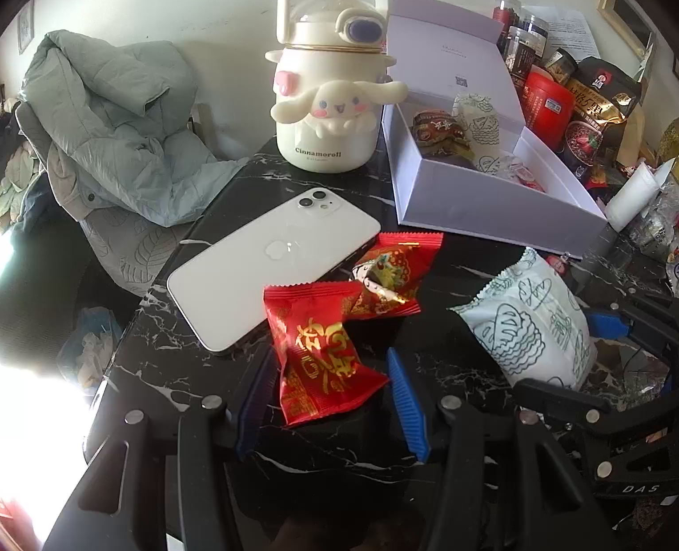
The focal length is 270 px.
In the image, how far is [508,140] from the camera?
33.0cm

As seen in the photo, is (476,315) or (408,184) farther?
(408,184)

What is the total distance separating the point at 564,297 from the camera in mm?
114

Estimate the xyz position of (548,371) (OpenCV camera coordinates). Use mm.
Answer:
(102, 47, 98)

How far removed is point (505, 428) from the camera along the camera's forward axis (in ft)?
0.21

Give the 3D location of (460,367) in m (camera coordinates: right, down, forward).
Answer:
(0.071, 0.054, 0.144)

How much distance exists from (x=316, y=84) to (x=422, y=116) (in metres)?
0.14

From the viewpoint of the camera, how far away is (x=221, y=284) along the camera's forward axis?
0.16 metres

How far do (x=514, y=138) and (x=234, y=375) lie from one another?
46.8cm

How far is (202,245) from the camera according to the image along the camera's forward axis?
18.5cm

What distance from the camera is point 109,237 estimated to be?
457 mm

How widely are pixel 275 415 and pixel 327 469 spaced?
0.125ft

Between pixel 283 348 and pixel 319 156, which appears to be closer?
pixel 283 348

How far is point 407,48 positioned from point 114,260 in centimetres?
71.6

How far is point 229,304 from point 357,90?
16.7cm

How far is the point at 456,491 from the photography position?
4.3 cm

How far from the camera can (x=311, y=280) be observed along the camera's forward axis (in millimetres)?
164

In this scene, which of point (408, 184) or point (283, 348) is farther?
point (408, 184)

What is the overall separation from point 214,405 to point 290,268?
0.350 ft

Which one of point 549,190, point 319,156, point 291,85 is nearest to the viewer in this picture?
point 291,85

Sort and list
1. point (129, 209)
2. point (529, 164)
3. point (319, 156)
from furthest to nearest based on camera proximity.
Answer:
point (129, 209) > point (529, 164) > point (319, 156)

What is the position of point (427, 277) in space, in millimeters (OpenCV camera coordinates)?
(61, 1, 183)

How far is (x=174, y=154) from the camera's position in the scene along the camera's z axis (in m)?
0.61
